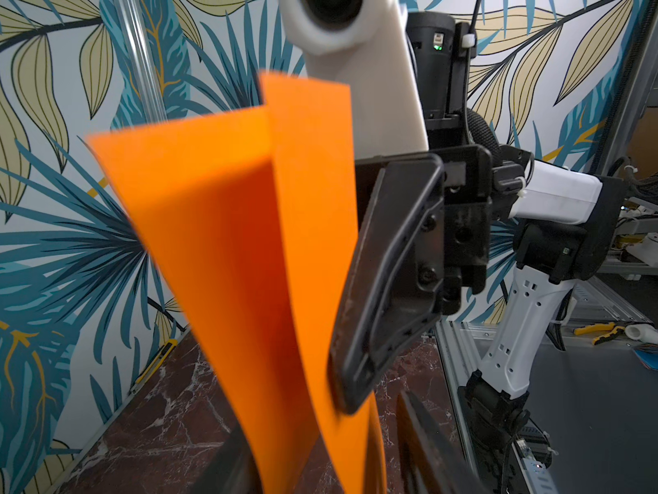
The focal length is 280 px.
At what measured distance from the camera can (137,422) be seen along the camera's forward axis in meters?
0.58

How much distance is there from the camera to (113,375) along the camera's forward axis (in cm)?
63.1

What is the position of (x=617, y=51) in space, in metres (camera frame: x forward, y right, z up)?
(0.513, 0.553, 0.351)

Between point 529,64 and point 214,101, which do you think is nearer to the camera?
point 529,64

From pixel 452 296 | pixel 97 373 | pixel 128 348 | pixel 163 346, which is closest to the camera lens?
pixel 452 296

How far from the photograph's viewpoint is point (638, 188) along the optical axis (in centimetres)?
51.1

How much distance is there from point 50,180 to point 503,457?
92.4cm

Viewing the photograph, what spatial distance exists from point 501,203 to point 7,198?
0.69m

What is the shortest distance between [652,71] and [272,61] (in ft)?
2.41

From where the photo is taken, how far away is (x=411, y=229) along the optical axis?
0.09 meters

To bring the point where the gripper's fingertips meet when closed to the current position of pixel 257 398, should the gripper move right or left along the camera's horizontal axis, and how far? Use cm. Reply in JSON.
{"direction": "left", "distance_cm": 1.7}

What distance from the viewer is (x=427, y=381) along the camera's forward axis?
646mm

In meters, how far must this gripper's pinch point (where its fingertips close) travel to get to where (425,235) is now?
0.07

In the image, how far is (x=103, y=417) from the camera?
608mm

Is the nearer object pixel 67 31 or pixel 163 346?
pixel 67 31

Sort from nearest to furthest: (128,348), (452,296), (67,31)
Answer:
(452,296), (67,31), (128,348)

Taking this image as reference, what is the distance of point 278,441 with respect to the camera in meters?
0.06

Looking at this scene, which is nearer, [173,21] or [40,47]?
[40,47]

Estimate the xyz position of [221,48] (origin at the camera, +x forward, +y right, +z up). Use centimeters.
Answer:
(61.8, -23.8, 41.6)

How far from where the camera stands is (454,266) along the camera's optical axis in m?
0.12

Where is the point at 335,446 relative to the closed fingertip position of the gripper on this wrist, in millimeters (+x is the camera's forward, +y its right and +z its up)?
(-34, 0, 9)

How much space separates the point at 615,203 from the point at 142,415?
88.7 centimetres

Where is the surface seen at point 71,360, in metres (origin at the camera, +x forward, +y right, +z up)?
(0.545, -0.499, -0.206)

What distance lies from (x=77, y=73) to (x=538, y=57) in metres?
0.90

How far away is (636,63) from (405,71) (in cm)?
72.1

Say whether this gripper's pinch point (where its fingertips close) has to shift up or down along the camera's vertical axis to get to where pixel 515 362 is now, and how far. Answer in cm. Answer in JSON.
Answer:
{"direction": "down", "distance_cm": 11.8}

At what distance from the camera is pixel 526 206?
0.28m
